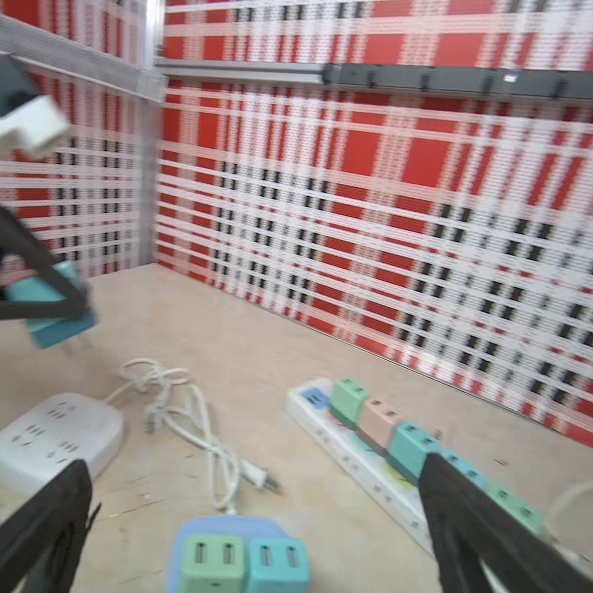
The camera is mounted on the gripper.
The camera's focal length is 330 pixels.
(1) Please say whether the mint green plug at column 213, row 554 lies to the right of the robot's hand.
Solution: no
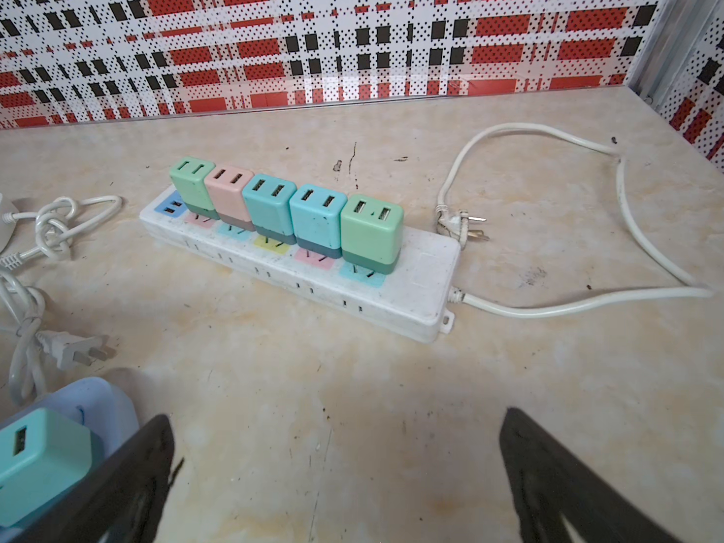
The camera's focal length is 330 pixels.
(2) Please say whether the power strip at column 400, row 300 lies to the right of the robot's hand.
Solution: yes
